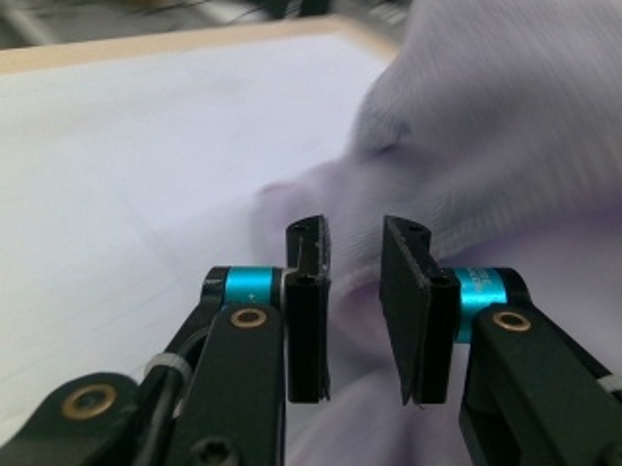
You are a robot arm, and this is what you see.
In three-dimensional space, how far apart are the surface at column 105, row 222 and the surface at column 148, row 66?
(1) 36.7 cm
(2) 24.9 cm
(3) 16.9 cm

(3) 16.9 cm

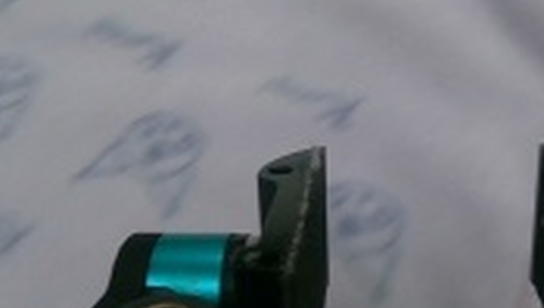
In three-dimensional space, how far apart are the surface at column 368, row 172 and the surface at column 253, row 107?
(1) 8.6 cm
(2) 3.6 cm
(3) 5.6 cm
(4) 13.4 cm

(2) 3.6 cm

